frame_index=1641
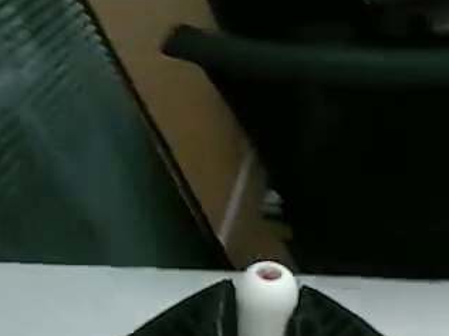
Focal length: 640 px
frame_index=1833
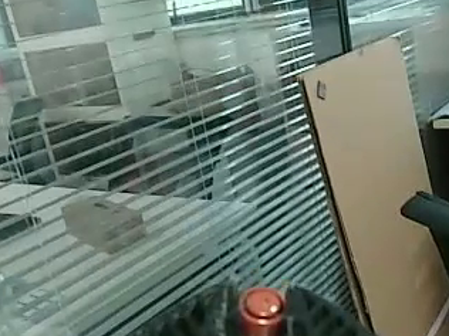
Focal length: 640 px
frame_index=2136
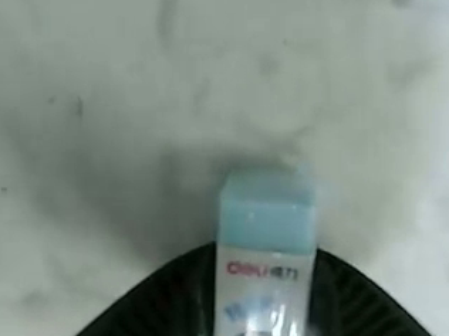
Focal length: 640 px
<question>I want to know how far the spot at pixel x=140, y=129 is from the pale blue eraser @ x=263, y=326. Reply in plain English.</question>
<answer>It comes to 43mm.</answer>
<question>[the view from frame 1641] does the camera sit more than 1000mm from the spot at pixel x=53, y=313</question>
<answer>No</answer>
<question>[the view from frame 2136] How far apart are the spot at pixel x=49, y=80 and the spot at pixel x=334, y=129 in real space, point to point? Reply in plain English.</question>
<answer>It's about 53mm.</answer>
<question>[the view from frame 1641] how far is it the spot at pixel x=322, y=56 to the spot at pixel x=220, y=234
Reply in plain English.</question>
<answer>Approximately 906mm.</answer>
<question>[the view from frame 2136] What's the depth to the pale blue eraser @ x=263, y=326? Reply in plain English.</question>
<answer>Depth: 118mm.</answer>
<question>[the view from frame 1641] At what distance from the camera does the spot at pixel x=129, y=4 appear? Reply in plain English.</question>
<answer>It's 1198mm away.</answer>
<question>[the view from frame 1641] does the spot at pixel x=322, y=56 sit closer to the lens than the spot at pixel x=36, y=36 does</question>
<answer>Yes</answer>
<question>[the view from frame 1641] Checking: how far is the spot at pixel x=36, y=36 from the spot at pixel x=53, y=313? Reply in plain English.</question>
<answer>roughly 595mm</answer>
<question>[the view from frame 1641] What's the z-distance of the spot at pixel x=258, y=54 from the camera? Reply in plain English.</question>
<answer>It's roughly 566mm from the lens.</answer>
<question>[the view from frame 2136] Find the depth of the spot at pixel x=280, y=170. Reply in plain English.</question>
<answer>125mm or so.</answer>
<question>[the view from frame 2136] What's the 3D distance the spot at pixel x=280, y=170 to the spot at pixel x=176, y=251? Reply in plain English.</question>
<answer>Around 27mm, point to point.</answer>
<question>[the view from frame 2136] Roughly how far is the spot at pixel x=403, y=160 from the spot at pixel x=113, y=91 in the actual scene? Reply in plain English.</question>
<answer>57mm or so.</answer>
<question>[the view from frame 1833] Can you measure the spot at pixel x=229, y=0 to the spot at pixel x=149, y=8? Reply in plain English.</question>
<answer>Looks like 177mm.</answer>
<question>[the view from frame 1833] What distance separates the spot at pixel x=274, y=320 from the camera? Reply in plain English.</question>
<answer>Estimated at 129mm.</answer>
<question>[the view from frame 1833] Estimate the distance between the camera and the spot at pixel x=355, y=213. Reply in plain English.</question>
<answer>It's 1228mm away.</answer>
